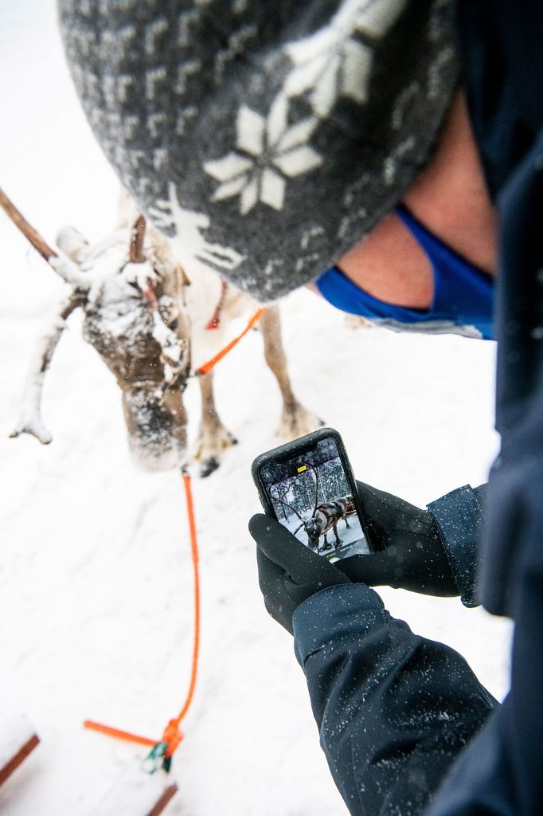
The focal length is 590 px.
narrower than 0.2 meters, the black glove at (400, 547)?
Yes.
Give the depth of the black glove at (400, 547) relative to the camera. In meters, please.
0.652 meters.
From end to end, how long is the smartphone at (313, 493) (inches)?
5.7 inches.
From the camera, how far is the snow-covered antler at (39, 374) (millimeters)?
977 millimeters.
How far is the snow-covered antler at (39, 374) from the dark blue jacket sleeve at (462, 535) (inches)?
28.0 inches.
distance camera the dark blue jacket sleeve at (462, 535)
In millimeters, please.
604 millimeters.
